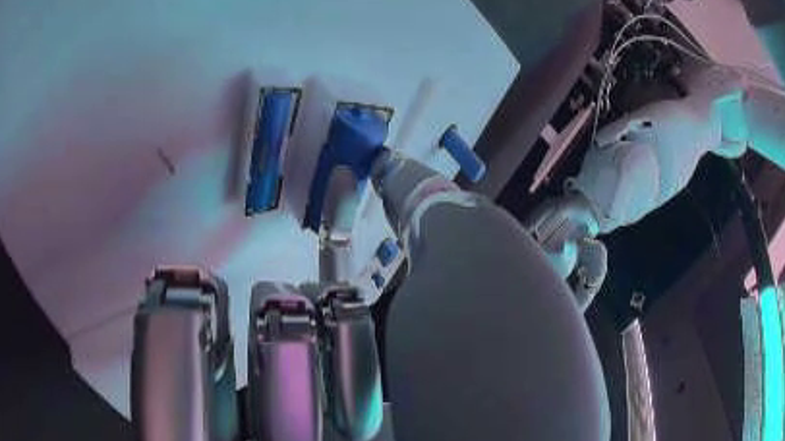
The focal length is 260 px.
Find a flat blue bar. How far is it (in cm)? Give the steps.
Pixel: (273, 149)
Edges: (259, 211), (280, 87)
Span in pixels = √((280 - 259)² + (211 - 87)²) = 126 px
True span ≈ 5.0 cm
Depth = focal length × true span / span in pixels = 260 × 5.0 / 126 = 10.3 cm
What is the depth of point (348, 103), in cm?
10.8
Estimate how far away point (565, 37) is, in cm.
25.8
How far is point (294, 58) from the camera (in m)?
0.095
